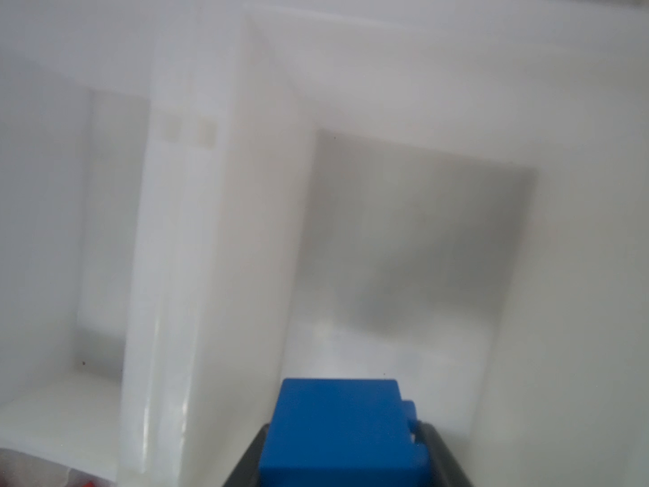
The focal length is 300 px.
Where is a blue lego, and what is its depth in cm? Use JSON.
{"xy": [343, 464], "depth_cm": 7.2}
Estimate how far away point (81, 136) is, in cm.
15.4
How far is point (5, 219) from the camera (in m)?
0.128
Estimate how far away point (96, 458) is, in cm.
12.9
